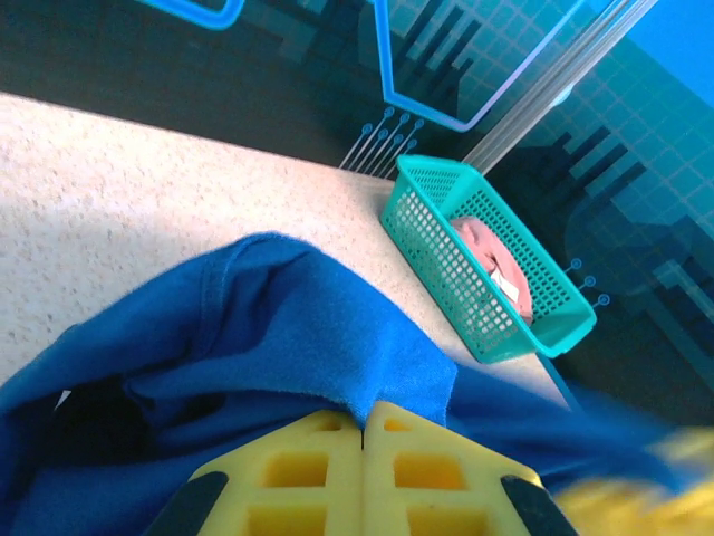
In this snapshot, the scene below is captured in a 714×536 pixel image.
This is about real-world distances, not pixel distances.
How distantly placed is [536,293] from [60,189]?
0.692 m

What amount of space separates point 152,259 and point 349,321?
374mm

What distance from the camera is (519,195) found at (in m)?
0.817

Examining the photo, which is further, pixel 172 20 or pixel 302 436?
pixel 172 20

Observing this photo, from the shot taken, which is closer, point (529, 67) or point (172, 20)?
point (172, 20)

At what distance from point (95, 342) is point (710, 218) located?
0.757 meters

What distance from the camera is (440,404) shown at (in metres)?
0.104

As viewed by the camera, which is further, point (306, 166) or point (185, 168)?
point (306, 166)

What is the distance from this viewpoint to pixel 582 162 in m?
0.734

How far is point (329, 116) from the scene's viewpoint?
2.085 feet

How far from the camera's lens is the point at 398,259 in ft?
2.188

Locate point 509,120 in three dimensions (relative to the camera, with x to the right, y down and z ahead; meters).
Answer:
(0.283, -0.273, 0.802)

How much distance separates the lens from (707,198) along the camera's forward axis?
60.7cm

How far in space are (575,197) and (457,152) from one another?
0.227 meters

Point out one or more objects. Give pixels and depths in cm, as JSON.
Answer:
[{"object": "basket", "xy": [446, 247], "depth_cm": 60.5}, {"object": "blue cloth", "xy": [336, 347], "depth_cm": 9.1}]

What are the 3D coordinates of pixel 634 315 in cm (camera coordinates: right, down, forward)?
(43.2, 7.5, 67.1)

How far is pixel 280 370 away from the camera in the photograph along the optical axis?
9.2cm

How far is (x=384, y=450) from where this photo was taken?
0.070m
